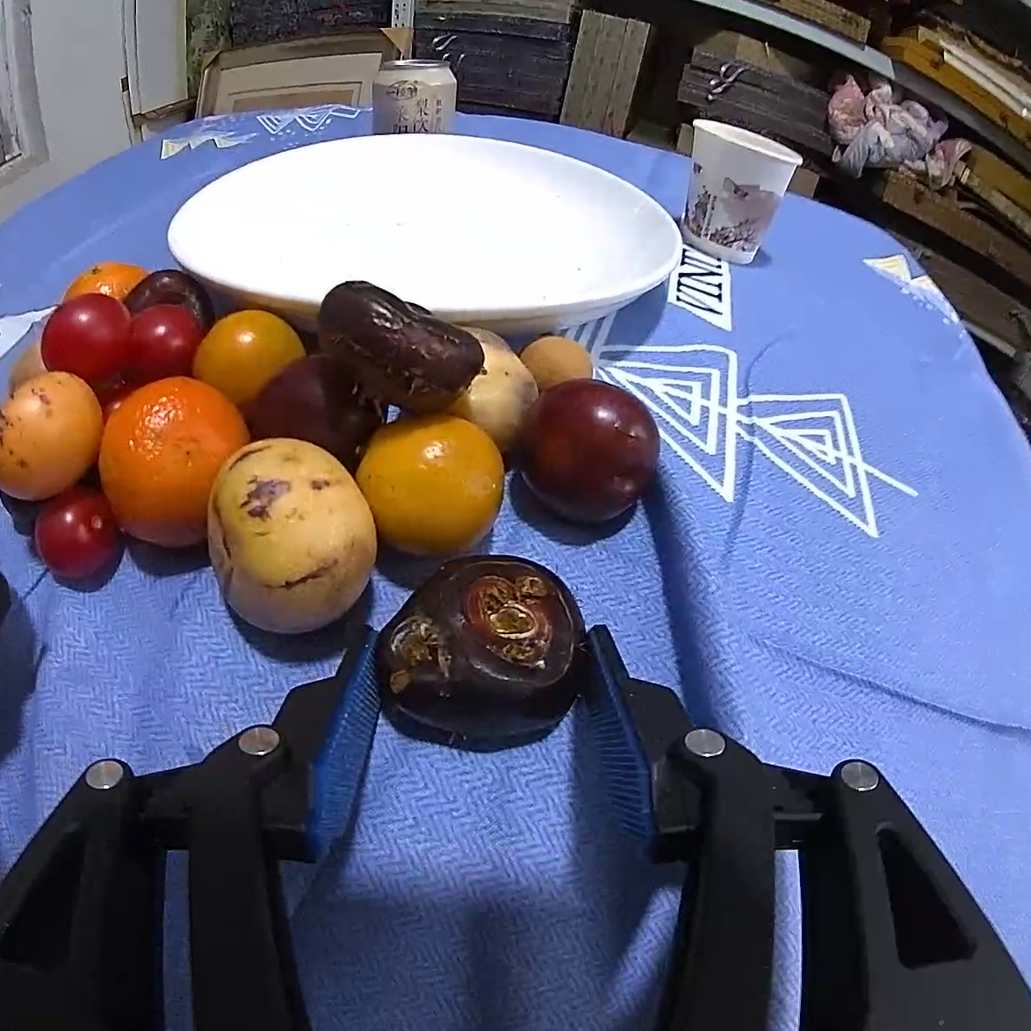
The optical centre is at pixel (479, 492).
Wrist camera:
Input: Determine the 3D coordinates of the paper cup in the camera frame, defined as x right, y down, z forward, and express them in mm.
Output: (152, -194, 250)
